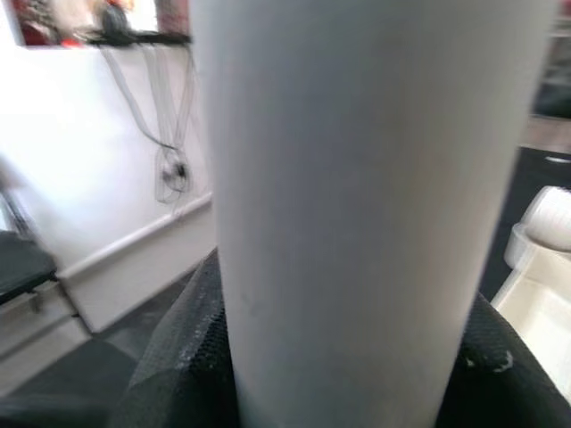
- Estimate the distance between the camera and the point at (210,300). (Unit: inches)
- 2.5 inches.
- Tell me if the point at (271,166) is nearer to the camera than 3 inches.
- Yes.
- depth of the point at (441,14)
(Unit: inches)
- 1.5 inches.
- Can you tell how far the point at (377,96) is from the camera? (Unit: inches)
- 1.6 inches.
